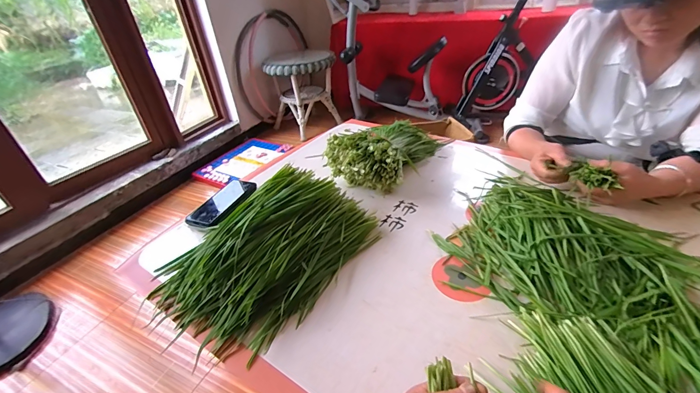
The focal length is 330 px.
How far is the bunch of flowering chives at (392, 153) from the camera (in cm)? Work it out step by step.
Edges: (330, 168), (445, 144)
Physical size ~ 30.0 cm
Apparent size = sqrt((445 - 330)**2 + (168 - 144)**2) = 117 px
Distance = focal length * physical size / apparent size = 330 * 30.0 / 117 = 84.6 cm
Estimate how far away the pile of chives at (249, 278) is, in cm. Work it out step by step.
Edges: (176, 338), (345, 194)
Physical size ~ 38.8 cm
Apparent size = sqrt((345 - 176)**2 + (338 - 194)**2) = 222 px
Distance = focal length * physical size / apparent size = 330 * 38.8 / 222 = 57.7 cm
